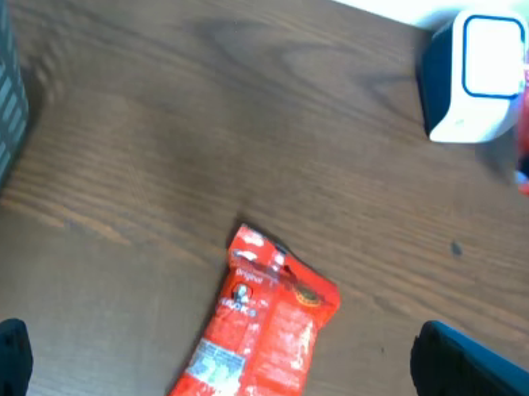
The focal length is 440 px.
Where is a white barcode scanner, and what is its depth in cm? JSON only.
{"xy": [472, 62], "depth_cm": 44.5}
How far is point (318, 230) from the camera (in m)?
0.45
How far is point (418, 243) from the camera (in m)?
0.46
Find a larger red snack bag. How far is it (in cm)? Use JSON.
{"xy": [240, 384], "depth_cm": 35.9}
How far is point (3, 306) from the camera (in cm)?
38.0
